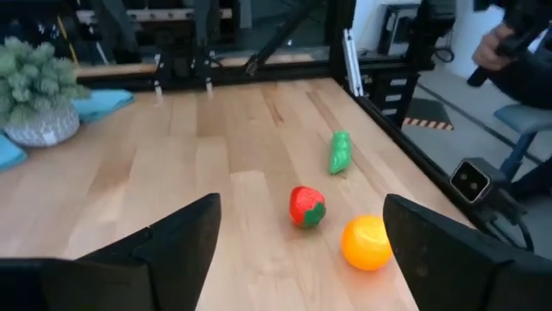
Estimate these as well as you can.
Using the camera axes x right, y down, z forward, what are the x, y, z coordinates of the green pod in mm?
[94, -19, 417]
